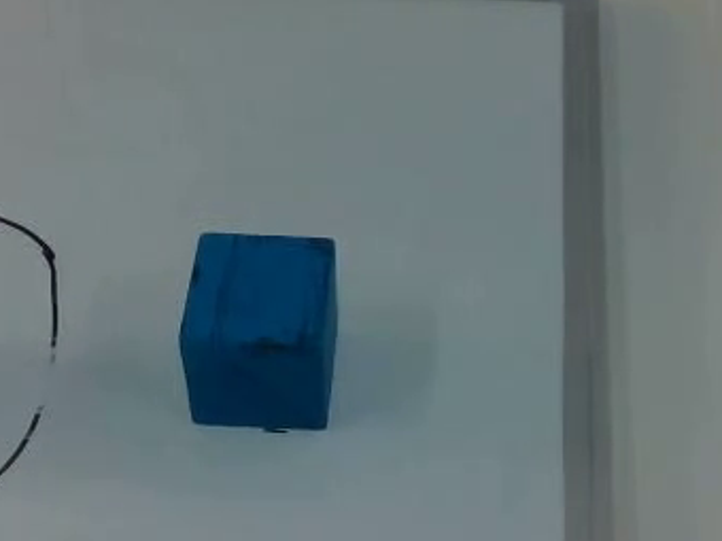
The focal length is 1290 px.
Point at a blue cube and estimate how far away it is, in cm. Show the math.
Position in the image: (260, 321)
Edge pixels: (254, 424), (263, 236)
Apparent size = sqrt((263 - 254)^2 + (424 - 236)^2) = 188 px
True size ≈ 6.6 cm
Depth = focal length * true size / apparent size = 1290 * 6.6 / 188 = 45.3 cm
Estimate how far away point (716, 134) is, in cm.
56.1
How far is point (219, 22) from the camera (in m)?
0.617
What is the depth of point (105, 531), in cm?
43.7
